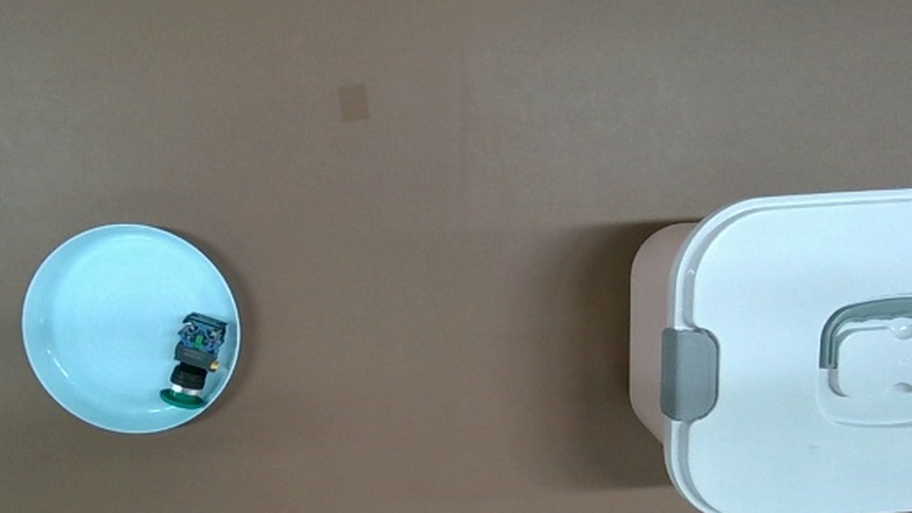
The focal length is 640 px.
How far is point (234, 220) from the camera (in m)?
0.558
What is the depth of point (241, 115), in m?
0.544
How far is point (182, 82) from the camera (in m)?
0.538
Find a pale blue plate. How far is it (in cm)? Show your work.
Position in the image: (110, 300)
Opposite edges: (23, 328), (239, 328)
Apparent size = 239 - 23 = 216 px
True size ≈ 18.5 cm
Distance = focal length * true size / apparent size = 640 * 18.5 / 216 = 54.8 cm
